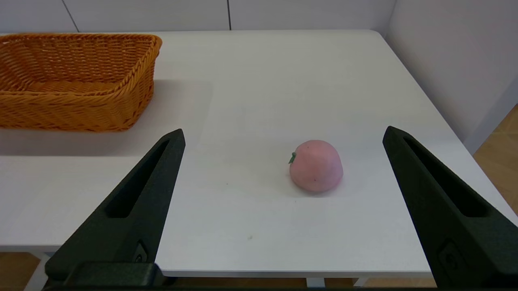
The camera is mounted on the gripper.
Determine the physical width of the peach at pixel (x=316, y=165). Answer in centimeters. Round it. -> 6 cm.
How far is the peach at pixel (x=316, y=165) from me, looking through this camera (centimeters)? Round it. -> 27 cm.
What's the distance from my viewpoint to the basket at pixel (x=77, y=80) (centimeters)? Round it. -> 48 cm.
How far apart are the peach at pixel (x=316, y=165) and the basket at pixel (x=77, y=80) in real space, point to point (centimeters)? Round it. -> 47 cm.
